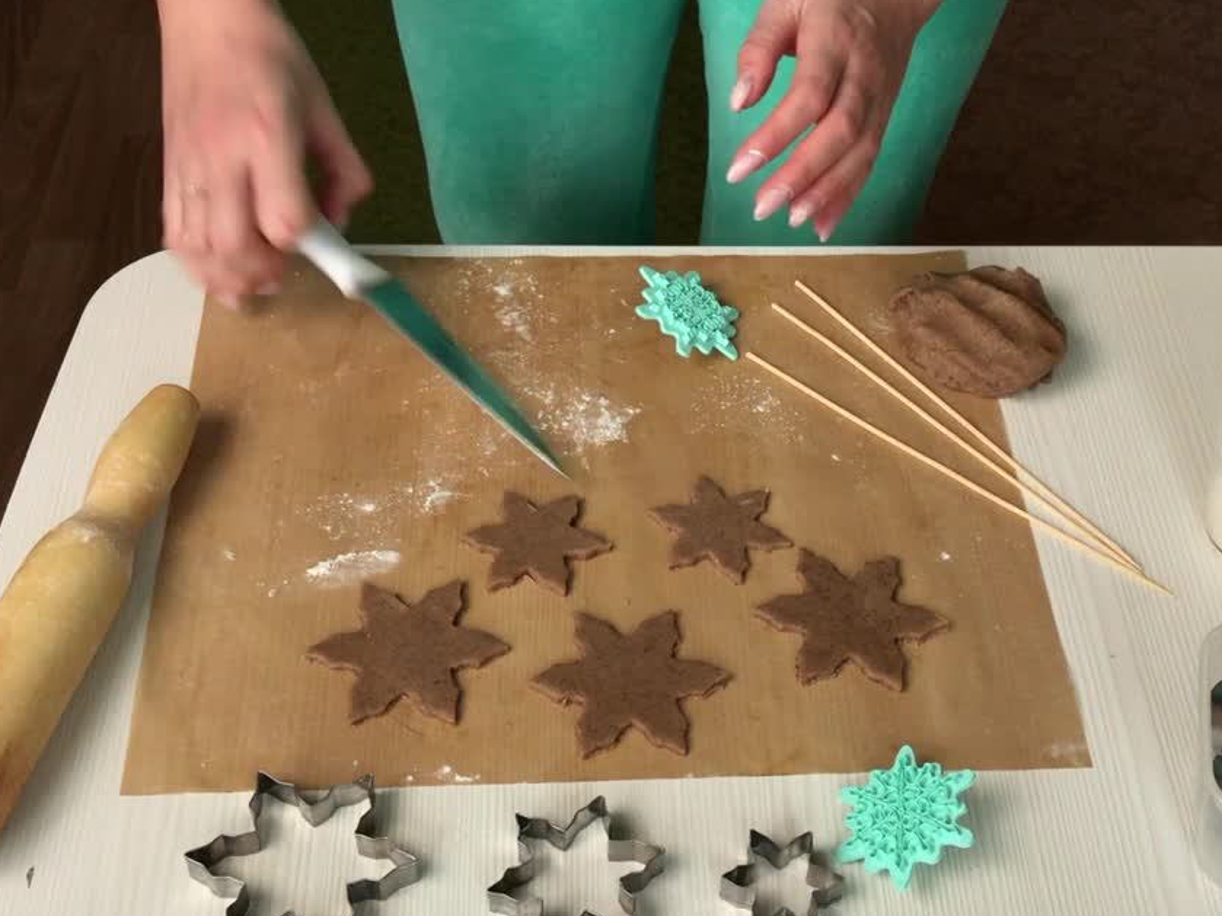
> What size is the parchment paper along its longest edge, in centimeters?
38.3 centimeters.
> From where the camera stands, is the wooden rolling pin or the parchment paper closer?
The wooden rolling pin, by the look of it.
